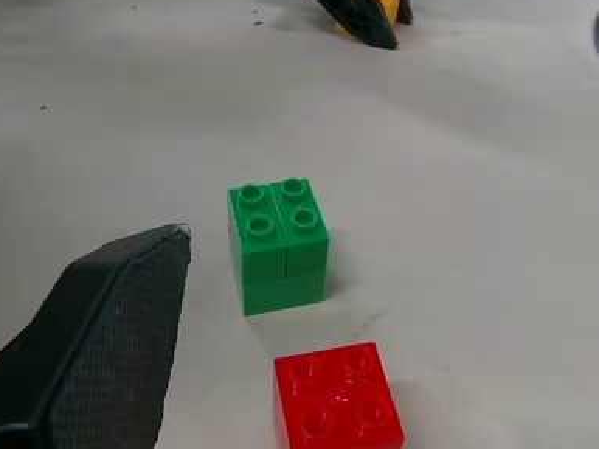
Query: Depth of the surface at (276, 17) from the viewer?
Result: 36.7cm
Query: Guess how far the surface at (216, 125) is from the lens.
Result: 29.5cm
Query: Camera-to-surface at (578, 70) range?
Result: 35.3cm
Query: Determine whether the surface at (135, 27) or the surface at (318, 121) is closer to the camera.
Result: the surface at (318, 121)
Query: How far is the surface at (216, 125) away from the surface at (135, 27)?
Result: 10.0cm
Query: What is the depth value of the surface at (171, 250)?
Result: 9.4cm
Query: depth from camera for the surface at (306, 193)
Result: 22.3cm
Query: Checking: how far is the surface at (306, 193) from the surface at (171, 250)?
Result: 13.1cm
